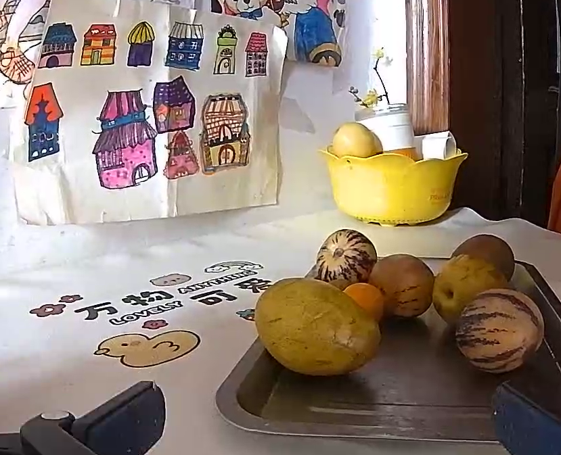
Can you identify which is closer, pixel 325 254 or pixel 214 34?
pixel 325 254

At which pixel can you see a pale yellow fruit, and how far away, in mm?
[354,140], 631 mm

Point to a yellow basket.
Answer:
(393,190)

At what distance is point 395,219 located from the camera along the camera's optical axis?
2.160ft

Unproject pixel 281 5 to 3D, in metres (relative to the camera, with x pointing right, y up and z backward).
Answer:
(-0.004, 0.317, -0.676)

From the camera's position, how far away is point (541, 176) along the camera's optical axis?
3.002 ft

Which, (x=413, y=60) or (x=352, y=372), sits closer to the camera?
(x=352, y=372)

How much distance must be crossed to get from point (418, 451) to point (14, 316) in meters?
0.33

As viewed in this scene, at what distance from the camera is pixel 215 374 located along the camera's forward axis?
287 millimetres

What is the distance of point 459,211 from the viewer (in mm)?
724

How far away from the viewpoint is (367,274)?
404 millimetres

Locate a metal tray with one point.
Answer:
(390, 418)

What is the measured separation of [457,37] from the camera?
2.431 ft

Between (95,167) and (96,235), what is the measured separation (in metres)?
0.08

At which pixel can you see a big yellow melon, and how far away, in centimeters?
(316,335), 25.9 centimeters

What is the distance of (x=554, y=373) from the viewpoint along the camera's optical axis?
0.818ft

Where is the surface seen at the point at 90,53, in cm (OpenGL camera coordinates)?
(-20.8, 19.0, -50.2)

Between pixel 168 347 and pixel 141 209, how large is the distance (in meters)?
0.28

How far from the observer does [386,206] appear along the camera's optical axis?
0.65 m

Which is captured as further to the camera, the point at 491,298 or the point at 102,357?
the point at 102,357

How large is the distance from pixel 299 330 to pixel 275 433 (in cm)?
6.7
